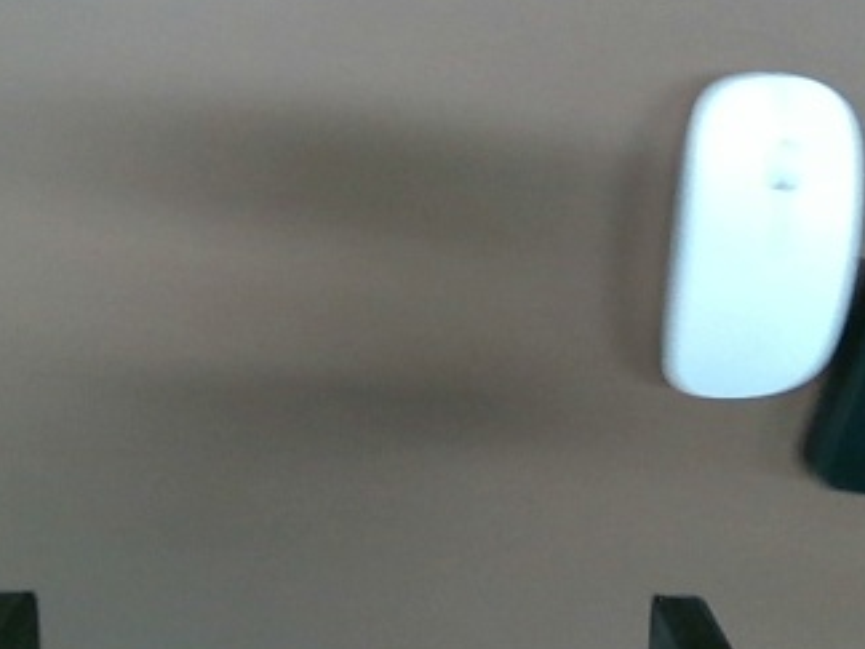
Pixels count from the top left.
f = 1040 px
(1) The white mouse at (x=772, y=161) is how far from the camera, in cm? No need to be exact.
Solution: The white mouse at (x=772, y=161) has a depth from the camera of 33 cm.
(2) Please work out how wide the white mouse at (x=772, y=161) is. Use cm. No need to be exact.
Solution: The true width of the white mouse at (x=772, y=161) is 6 cm.
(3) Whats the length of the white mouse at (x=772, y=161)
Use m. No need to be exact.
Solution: The real-world length of the white mouse at (x=772, y=161) comes to approximately 0.11 m.
